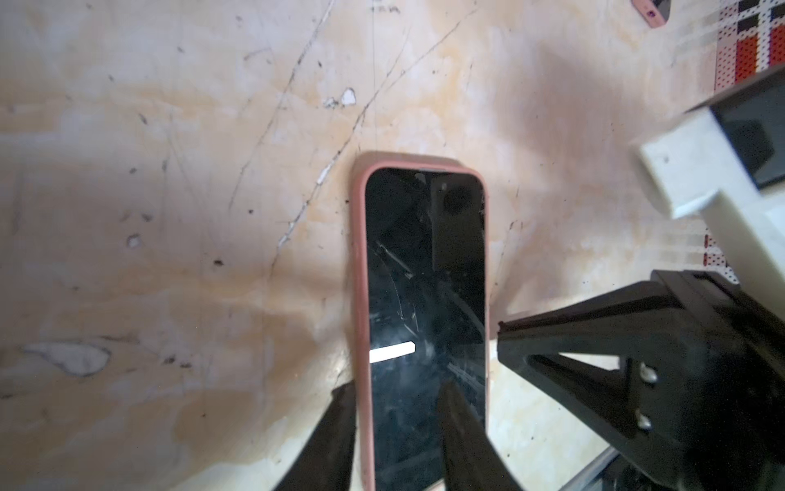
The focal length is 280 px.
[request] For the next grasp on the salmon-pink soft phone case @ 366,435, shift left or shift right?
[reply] Easy: left.
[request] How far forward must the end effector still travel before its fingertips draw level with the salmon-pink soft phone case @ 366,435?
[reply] Estimated 1.0 centimeters.
